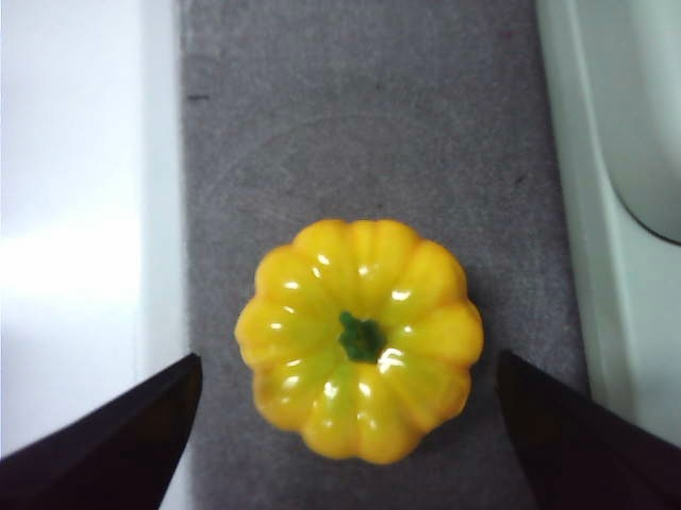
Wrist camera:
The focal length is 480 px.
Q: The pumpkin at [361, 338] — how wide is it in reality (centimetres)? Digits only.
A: 6.8
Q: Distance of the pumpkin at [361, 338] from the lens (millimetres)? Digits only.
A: 132
